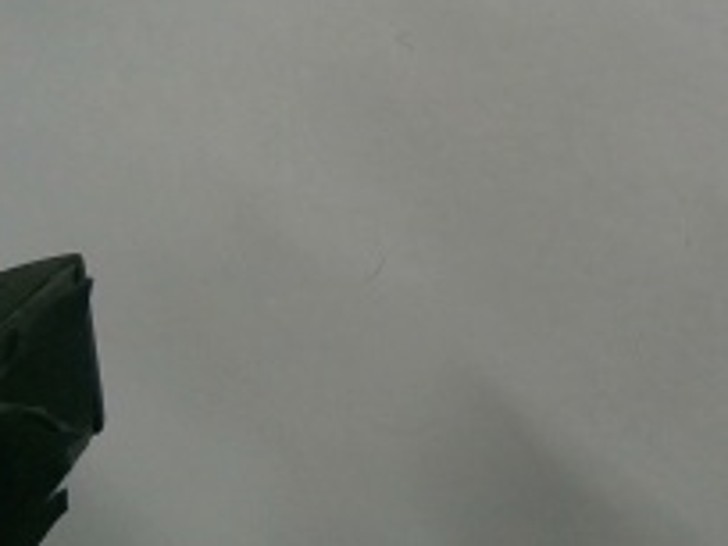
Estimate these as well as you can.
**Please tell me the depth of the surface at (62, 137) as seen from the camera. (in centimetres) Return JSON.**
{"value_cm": 18.3}

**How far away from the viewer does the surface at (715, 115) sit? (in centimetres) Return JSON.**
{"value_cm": 17.4}

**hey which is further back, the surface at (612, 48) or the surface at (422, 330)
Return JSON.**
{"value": "surface at (612, 48)"}

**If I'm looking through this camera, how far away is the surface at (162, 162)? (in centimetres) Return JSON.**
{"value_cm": 17.8}

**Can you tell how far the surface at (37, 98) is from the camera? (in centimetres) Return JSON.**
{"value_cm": 18.8}

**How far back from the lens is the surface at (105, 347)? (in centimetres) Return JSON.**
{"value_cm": 16.1}

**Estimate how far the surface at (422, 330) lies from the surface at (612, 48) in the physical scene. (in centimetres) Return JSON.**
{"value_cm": 8.6}

